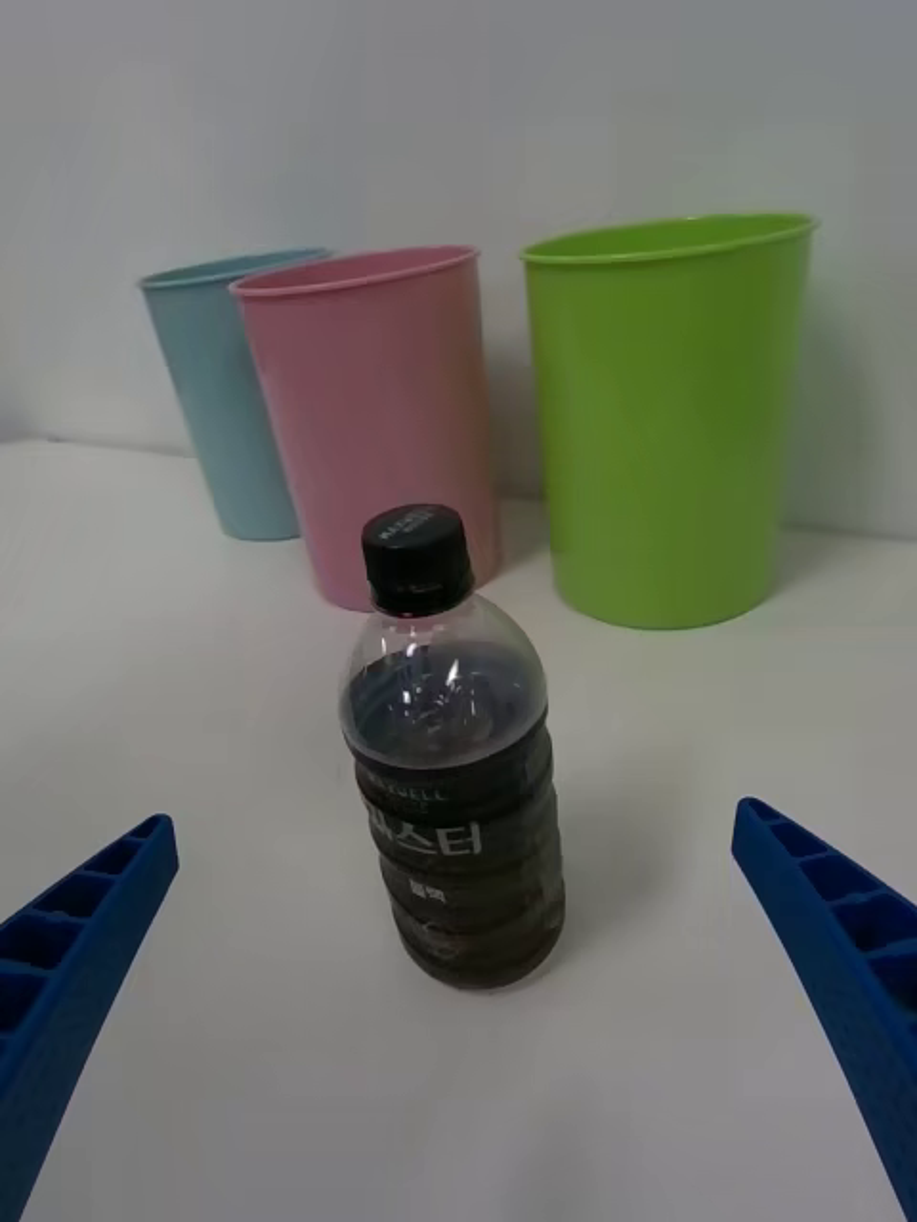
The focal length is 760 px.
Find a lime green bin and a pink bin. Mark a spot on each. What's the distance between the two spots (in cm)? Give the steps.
Lime green bin: at (663, 388), depth ≈ 39.6 cm
Pink bin: at (362, 388), depth ≈ 45.0 cm
Difference in the image plane ≈ 16.6 cm
Depth difference = 45.0 - 39.6 = 5.4 cm
Straight-line distance = √(difference in the image plane² + depth difference²) = √(16.6² + 5.4²) = 17.5 cm
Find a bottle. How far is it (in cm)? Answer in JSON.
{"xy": [444, 718], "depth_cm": 22.0}
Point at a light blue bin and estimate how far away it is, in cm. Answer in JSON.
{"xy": [201, 337], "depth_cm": 57.9}
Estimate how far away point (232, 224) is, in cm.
71.2
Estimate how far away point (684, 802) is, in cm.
35.2
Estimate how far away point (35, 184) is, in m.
0.828
